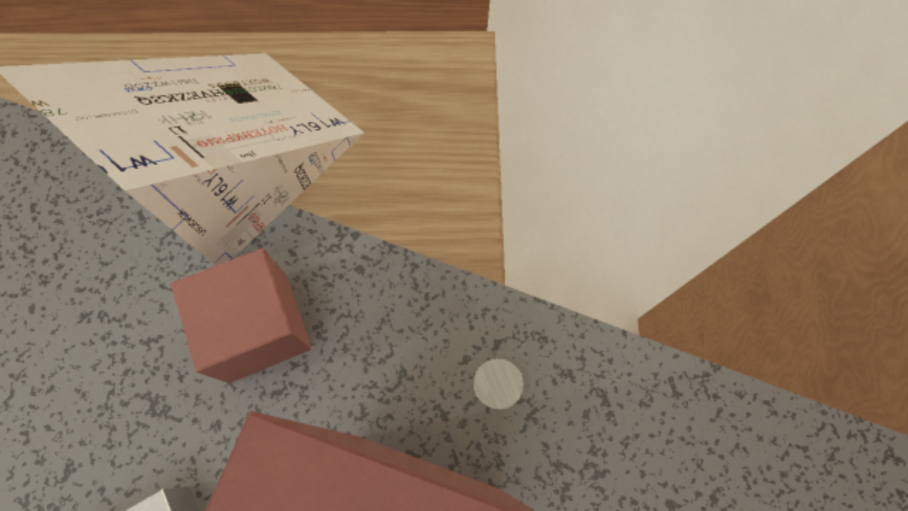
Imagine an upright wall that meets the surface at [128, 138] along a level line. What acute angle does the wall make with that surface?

48 degrees

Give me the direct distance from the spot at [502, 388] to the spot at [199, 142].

18 cm

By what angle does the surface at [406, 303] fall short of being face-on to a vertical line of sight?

0 degrees

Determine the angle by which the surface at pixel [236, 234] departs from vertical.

0 degrees

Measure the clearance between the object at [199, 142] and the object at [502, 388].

13 cm

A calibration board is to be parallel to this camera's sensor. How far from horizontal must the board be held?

19 degrees

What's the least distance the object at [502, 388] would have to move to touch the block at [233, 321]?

8 cm

